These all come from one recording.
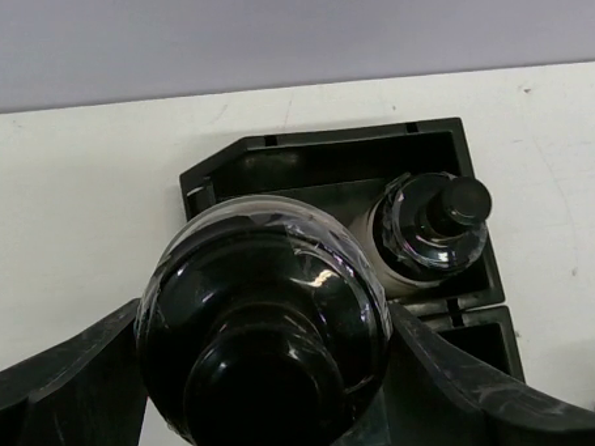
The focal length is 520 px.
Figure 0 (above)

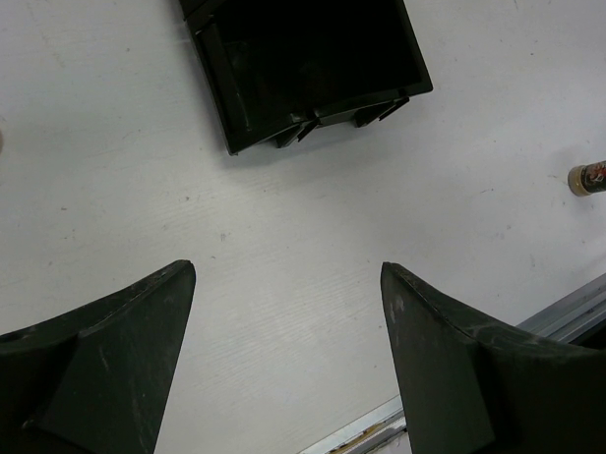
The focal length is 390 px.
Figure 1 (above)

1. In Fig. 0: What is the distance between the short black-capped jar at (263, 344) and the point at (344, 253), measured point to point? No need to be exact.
39 millimetres or so.
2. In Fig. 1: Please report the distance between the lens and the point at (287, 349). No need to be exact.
347 millimetres.
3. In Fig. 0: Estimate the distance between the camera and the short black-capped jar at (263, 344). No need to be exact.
It's about 86 millimetres away.
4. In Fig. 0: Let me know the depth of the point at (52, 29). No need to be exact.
302 millimetres.
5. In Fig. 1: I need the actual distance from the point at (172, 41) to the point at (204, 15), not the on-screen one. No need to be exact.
The distance is about 52 millimetres.
